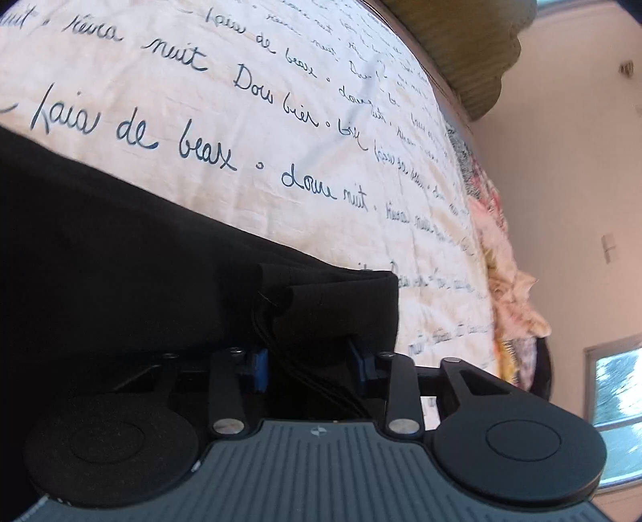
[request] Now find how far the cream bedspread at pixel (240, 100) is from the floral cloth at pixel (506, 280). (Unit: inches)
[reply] About 29 in, straight-line.
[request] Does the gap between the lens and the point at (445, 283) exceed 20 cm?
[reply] yes
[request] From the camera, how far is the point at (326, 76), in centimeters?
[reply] I'd estimate 24 cm.
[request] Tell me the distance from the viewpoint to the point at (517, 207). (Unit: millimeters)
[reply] 1575 mm, roughly.
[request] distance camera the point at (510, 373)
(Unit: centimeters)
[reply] Roughly 59 cm from the viewpoint.
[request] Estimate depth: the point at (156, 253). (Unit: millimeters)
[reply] 105 mm or so.
